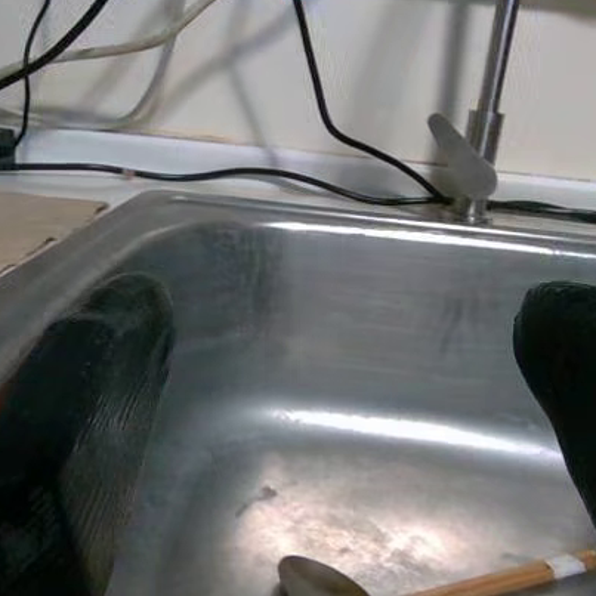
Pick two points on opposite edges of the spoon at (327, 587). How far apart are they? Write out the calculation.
Real span: about 4.9 cm
Opposite edges: (280, 587), (363, 587)
Span in the image = 363 - 280 = 83 px
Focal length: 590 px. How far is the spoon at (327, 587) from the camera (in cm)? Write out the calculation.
Distance from the camera = focal length * real span / span in the image = 590 * 4.9 / 83 = 34.8 cm
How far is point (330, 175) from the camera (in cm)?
54.6
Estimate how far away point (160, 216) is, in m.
0.421
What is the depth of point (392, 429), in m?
0.491
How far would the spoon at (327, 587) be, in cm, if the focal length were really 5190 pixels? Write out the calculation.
Distance from the camera = focal length * real span / span in the image = 5190 * 4.9 / 83 = 306.4 cm
